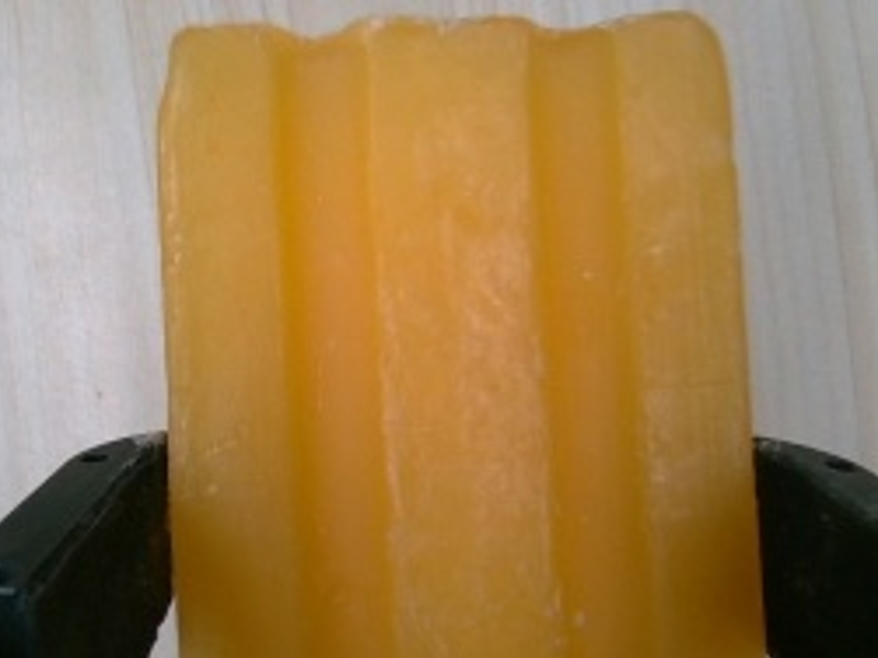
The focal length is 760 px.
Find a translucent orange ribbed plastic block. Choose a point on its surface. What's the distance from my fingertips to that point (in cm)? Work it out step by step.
Where the fingertips would meet: at (436, 463), depth: about 11.2 cm
Translucent orange ribbed plastic block: at (466, 544), depth: about 8.9 cm
Forward = object depth - fingertip depth = 8.9 - 11.2 = -2.3 cm
Right of the fingertips: about 0.2 cm
Down from the fingertips: about 0.8 cm
Distance = sqrt(forward^2 + right^2 + down^2) = sqrt((-2.3)^2 + 0.2^2 + 0.8^2) = 2.4 cm
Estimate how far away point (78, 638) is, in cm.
7.0
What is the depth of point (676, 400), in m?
0.09
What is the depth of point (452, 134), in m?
0.09
